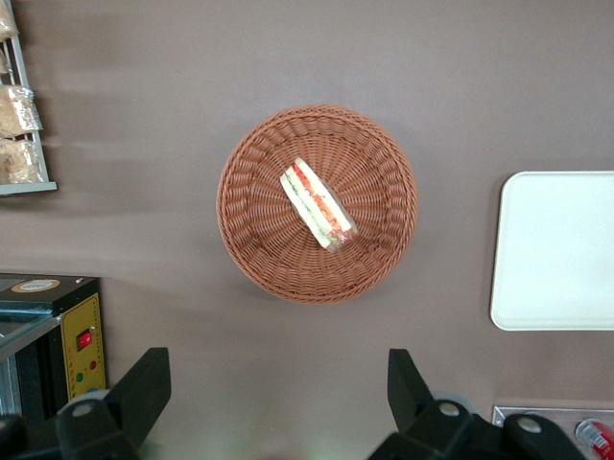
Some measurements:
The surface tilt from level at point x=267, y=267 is 52°.
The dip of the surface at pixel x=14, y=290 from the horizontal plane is 88°.
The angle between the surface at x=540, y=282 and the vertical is 89°.
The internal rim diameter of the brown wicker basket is 27.5 cm.
